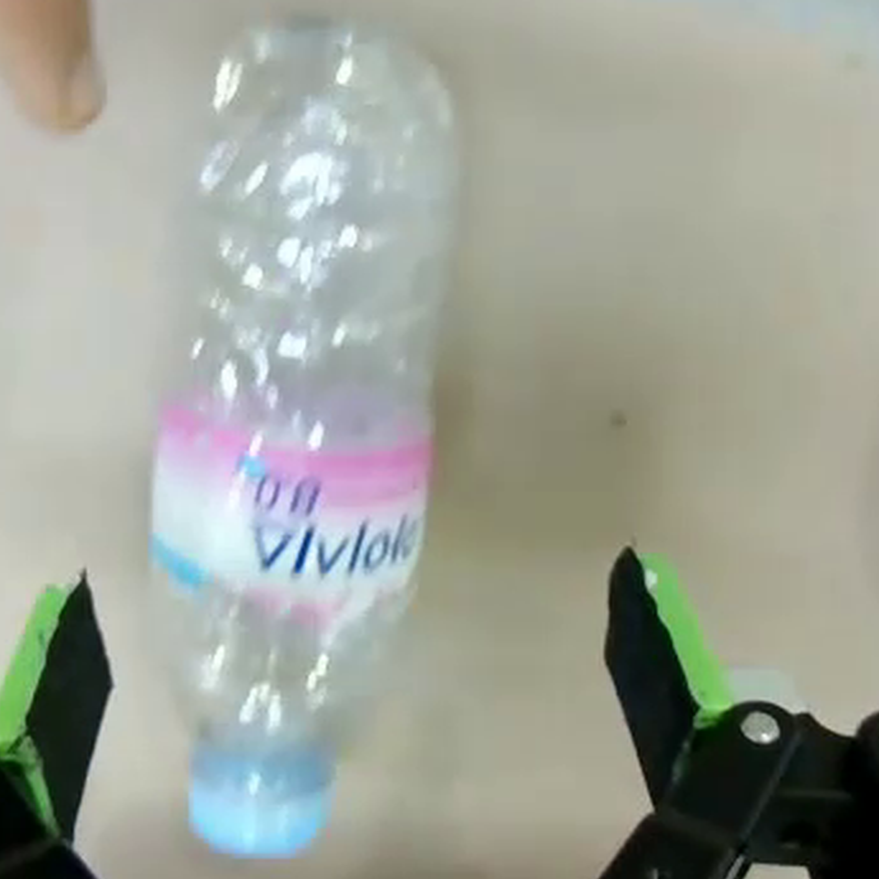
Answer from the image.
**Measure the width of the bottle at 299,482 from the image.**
51 millimeters

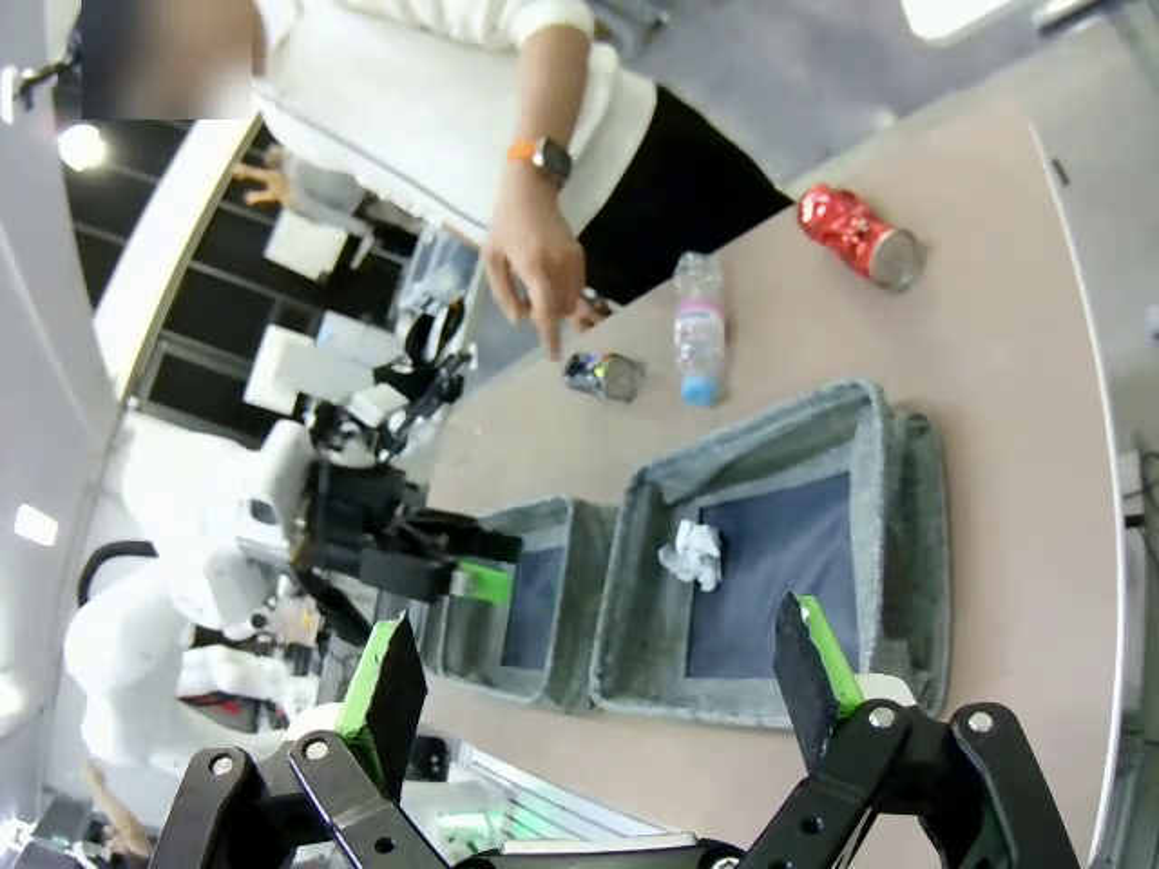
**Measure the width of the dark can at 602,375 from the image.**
53 millimeters

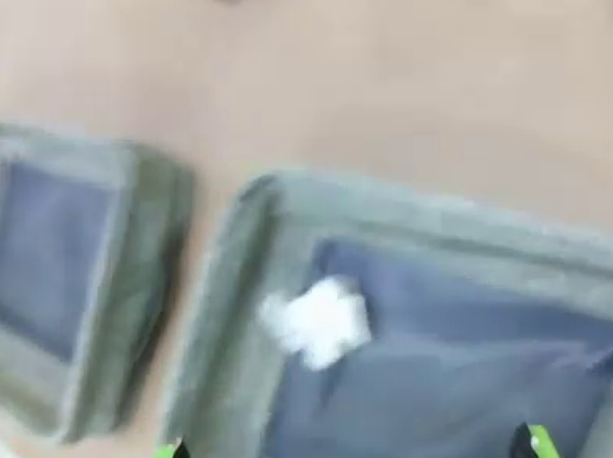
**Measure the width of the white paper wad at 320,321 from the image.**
52 millimeters

